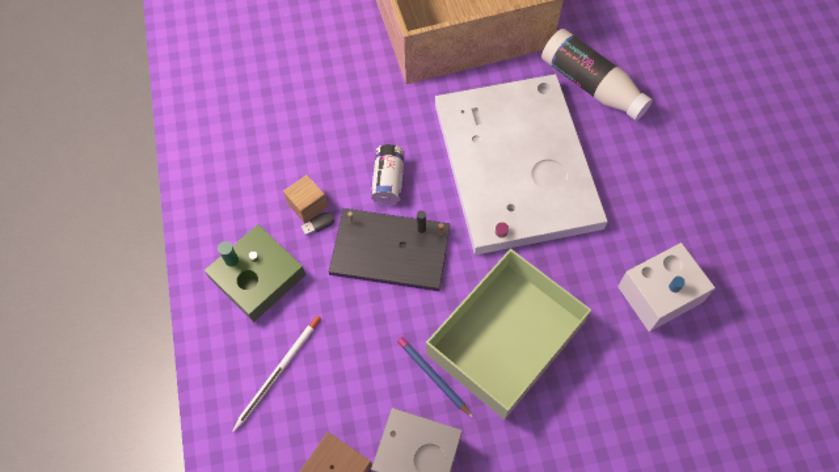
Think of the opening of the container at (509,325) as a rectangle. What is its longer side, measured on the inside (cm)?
13.2 centimeters.

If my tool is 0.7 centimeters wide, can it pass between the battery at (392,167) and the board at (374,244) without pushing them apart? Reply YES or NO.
YES.

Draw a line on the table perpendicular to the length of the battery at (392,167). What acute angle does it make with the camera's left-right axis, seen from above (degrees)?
5°.

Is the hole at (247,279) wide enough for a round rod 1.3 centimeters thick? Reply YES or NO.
YES.

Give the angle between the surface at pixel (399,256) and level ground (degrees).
1°.

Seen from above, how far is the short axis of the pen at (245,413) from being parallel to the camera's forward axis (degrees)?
57°.

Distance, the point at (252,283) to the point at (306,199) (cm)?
10.8 centimeters.

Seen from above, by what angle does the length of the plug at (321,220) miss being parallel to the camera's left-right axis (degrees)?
29°.

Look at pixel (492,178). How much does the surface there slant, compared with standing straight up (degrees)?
90°.

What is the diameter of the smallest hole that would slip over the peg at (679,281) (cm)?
1.2 centimeters.

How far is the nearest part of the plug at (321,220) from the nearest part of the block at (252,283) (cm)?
3.1 centimeters.

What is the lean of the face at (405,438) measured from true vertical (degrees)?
90°.

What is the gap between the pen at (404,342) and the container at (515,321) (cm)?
0.6 centimeters.

